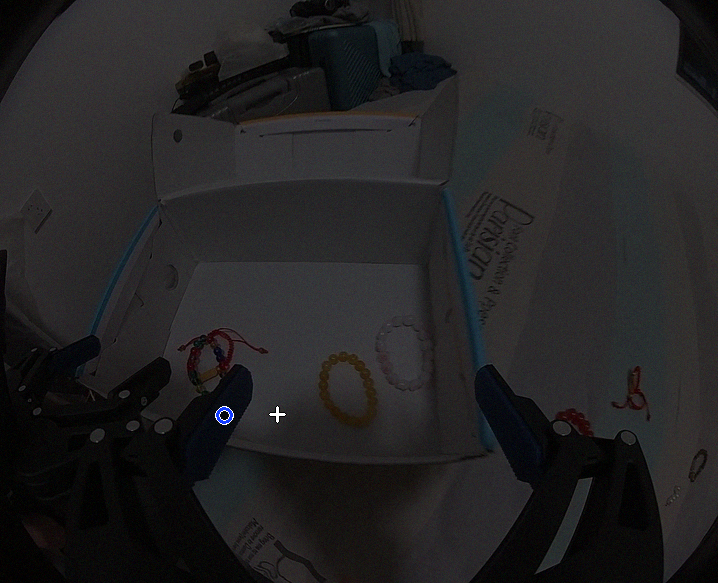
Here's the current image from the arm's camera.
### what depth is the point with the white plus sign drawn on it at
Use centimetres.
24.2 cm

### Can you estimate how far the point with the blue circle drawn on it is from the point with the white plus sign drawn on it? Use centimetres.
18.3 cm

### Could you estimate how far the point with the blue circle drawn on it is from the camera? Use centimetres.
8.1 cm

